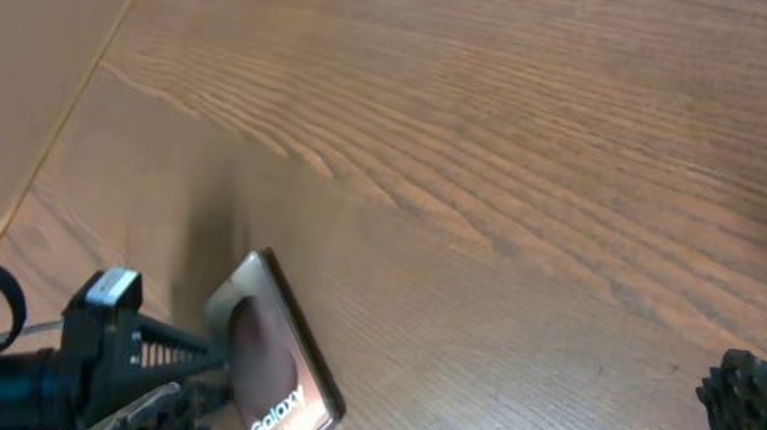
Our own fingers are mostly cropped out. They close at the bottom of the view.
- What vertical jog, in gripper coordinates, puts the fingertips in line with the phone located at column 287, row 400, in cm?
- 19.8 cm down
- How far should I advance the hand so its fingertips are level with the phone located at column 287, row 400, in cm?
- About 21.3 cm
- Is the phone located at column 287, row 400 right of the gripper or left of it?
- Left
